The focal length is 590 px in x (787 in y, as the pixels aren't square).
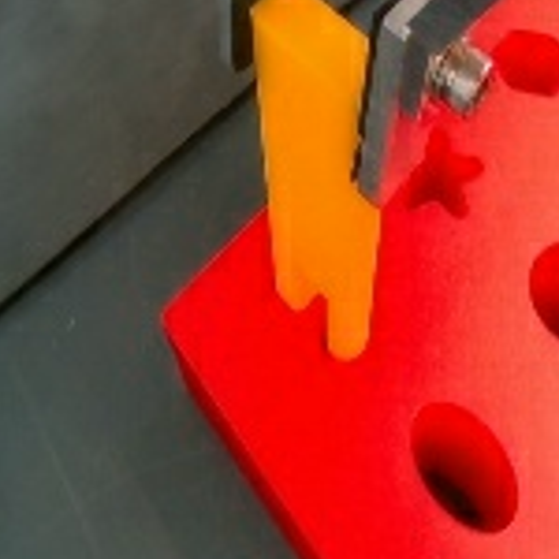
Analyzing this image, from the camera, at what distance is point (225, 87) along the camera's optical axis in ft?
1.100

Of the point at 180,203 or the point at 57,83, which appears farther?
the point at 180,203

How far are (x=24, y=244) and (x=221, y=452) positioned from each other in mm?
133

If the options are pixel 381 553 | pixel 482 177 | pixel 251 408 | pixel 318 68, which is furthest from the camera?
pixel 482 177

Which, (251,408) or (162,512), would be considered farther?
(162,512)

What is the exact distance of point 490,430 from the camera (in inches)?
8.12

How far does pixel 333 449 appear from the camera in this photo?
8.20 inches

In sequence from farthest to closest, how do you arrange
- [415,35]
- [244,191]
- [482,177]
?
[244,191] > [482,177] > [415,35]

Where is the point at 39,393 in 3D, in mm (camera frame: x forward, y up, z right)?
(288, -41, -117)

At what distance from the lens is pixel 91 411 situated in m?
0.281

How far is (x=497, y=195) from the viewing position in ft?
0.799

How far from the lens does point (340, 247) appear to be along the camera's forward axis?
0.587 ft

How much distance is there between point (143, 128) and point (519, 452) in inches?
8.74

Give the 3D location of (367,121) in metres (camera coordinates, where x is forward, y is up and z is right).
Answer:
(0.124, 0.026, 0.019)

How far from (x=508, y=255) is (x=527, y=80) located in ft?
0.322

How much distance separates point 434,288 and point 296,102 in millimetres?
102

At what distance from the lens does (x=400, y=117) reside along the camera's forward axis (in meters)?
0.117

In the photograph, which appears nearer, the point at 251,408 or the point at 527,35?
the point at 251,408

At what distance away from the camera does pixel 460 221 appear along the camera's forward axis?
0.790ft

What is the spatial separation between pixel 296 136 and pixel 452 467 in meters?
0.126

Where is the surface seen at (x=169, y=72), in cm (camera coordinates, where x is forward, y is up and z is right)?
(31.8, 8.6, -6.1)

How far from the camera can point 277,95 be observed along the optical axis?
15.9cm

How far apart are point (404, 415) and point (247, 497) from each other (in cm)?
8.2
